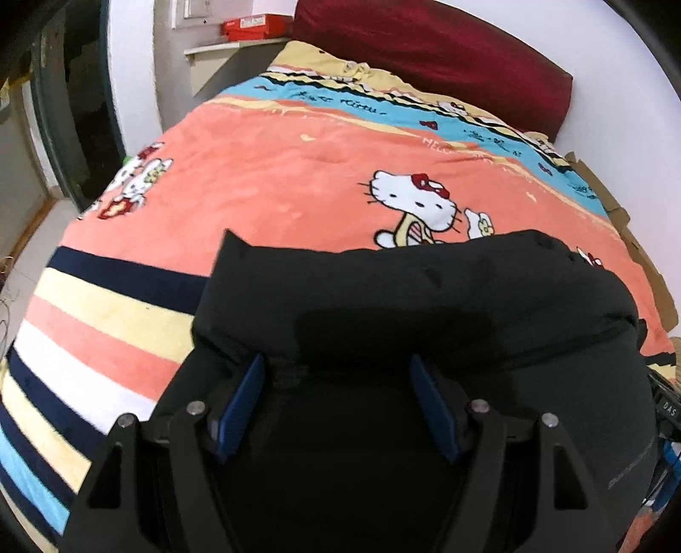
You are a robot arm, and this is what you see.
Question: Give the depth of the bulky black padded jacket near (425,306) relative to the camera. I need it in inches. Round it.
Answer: Maybe 5 in.

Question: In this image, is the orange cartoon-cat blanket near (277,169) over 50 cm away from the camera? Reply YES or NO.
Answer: NO.

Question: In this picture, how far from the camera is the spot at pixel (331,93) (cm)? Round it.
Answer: I'd say 64 cm.

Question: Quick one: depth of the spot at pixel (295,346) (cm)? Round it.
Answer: It's about 12 cm away.

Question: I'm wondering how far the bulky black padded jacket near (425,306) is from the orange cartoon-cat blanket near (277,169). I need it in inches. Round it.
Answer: approx 11 in

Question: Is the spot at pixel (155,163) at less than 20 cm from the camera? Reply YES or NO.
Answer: NO.

